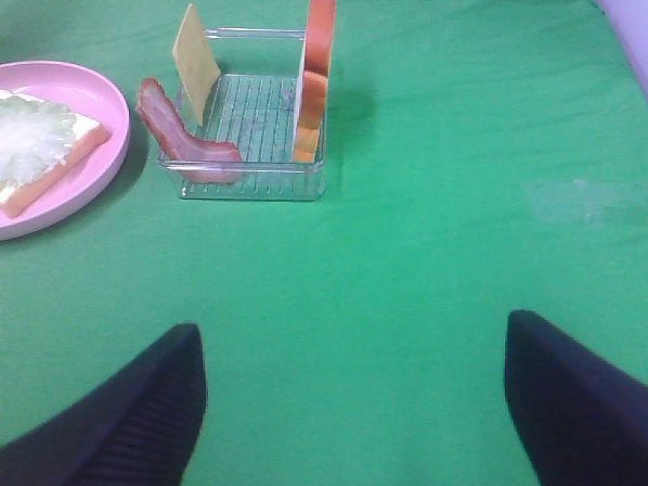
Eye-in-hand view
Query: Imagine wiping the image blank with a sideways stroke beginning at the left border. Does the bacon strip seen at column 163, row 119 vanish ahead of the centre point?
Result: yes
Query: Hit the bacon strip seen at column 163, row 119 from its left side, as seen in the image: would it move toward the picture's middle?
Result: yes
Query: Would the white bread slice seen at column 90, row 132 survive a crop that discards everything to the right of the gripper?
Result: yes
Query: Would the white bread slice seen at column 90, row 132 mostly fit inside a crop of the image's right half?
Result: no
